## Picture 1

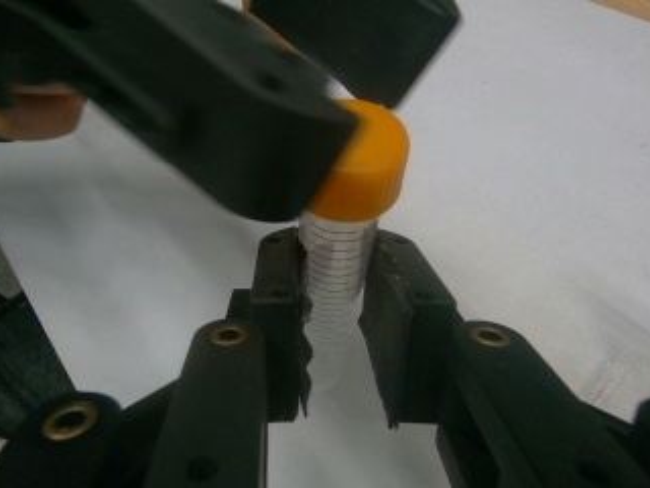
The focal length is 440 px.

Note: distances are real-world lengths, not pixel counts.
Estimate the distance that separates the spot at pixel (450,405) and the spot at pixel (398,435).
~12.3 cm
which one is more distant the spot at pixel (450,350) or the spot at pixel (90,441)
the spot at pixel (450,350)
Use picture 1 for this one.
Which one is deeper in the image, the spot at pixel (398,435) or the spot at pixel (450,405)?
the spot at pixel (398,435)
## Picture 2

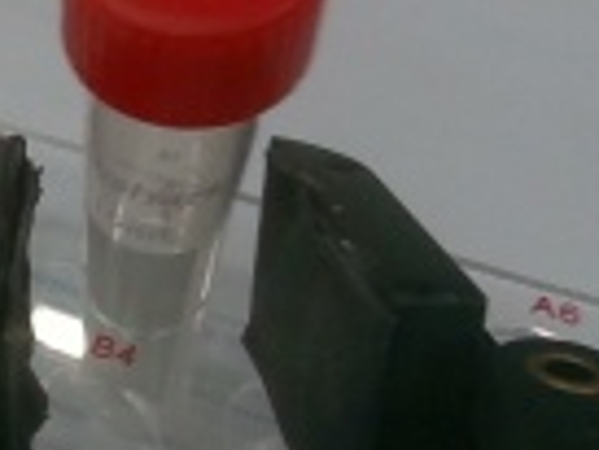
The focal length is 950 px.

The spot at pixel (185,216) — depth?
~9.2 cm
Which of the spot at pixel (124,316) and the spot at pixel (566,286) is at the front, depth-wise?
the spot at pixel (124,316)
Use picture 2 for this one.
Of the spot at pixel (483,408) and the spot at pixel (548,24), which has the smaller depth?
the spot at pixel (483,408)
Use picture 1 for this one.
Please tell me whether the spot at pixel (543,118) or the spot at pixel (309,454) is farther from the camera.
the spot at pixel (543,118)
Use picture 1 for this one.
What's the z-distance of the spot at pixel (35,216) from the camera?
~25.0 cm
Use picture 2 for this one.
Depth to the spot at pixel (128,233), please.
~9.6 cm
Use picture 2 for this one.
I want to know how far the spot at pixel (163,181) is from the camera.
~8.4 cm
